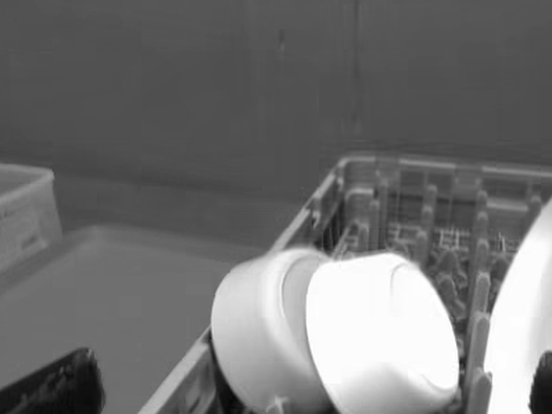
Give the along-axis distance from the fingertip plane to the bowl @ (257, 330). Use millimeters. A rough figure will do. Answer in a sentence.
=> For the fingertips to be even with the bowl @ (257, 330), the arm must advance 137 mm.
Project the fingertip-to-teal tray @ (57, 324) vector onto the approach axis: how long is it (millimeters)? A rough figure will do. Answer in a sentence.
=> The along-axis distance from the fingertips to the teal tray @ (57, 324) works out to 277 mm.
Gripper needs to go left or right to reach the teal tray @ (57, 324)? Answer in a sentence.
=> In the photo, the teal tray @ (57, 324) is found to the left of the gripper.
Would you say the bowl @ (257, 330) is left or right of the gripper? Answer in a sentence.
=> From the hand's current position, the bowl @ (257, 330) is to the left.
